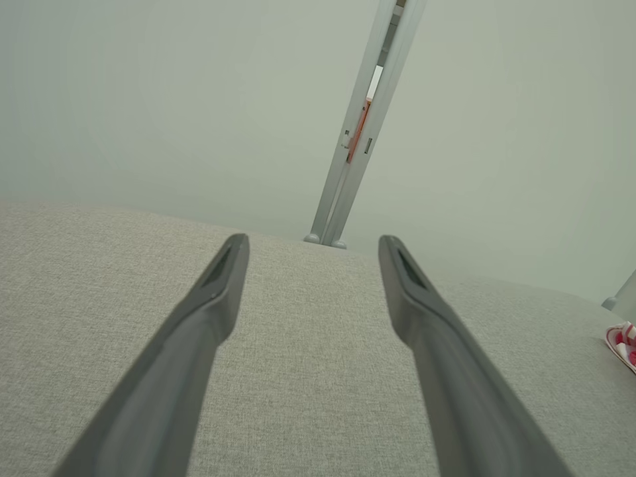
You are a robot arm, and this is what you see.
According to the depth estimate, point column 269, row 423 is 22.2 cm from the camera.
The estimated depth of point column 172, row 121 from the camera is 63.9 cm.
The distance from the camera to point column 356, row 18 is 60.0 cm.
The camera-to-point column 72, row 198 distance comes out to 68.0 cm.
